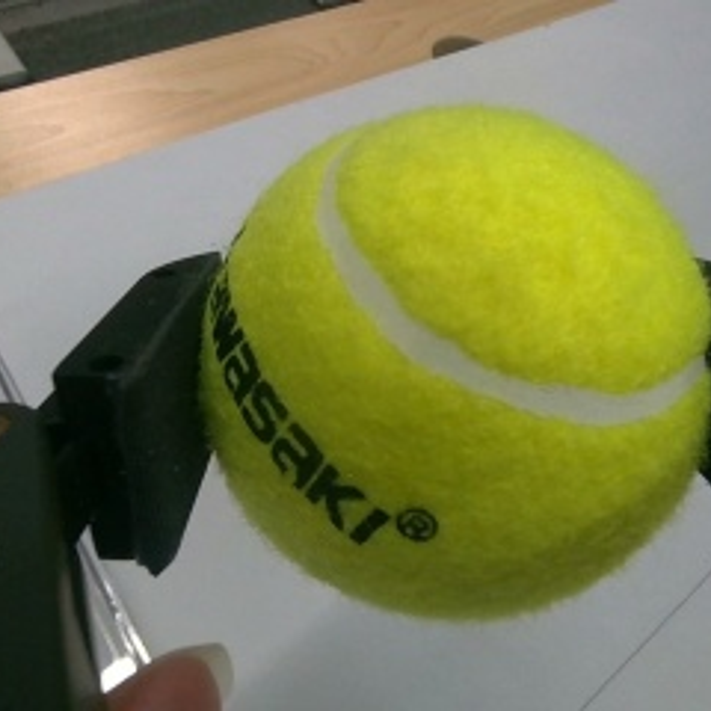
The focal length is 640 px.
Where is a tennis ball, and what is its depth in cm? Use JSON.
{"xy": [457, 392], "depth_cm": 6.9}
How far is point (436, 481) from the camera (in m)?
0.07
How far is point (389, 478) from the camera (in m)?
0.07
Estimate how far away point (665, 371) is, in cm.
7.7
